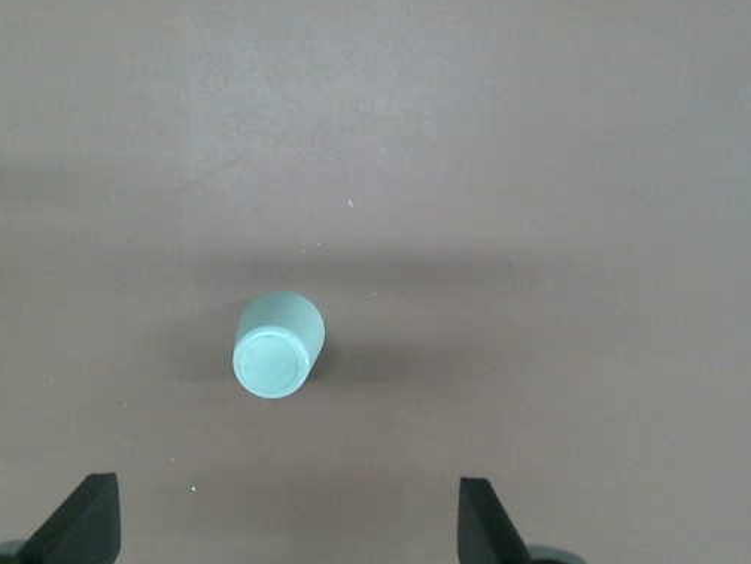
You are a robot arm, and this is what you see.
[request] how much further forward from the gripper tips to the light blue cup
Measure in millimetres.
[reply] 254 millimeters
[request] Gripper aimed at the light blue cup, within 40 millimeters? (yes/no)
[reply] Yes
